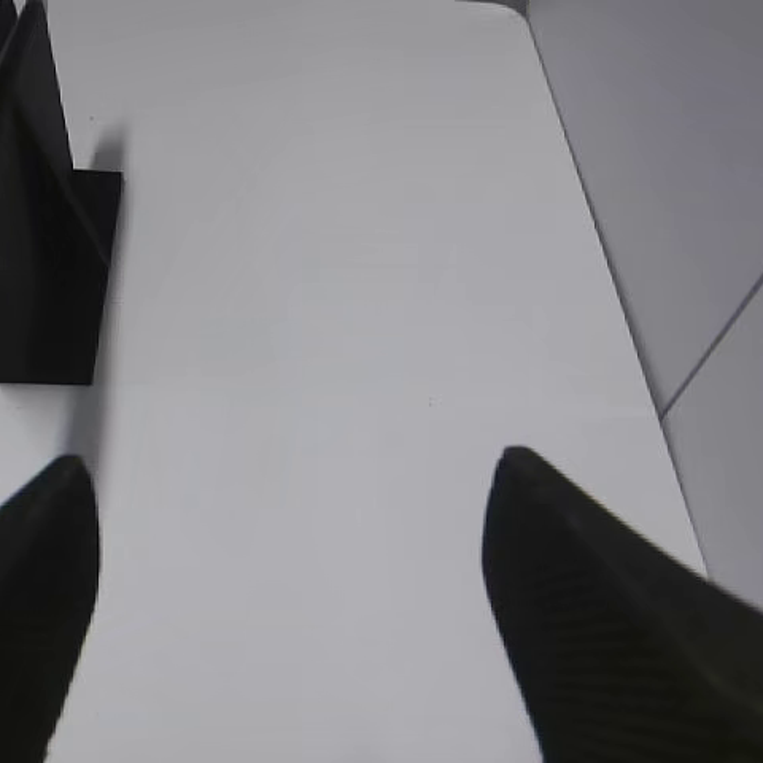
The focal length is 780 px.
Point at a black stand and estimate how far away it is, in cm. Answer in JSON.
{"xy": [27, 263], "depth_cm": 37.9}
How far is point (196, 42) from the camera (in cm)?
57.6
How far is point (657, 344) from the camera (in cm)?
43.1
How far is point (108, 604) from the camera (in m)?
0.339
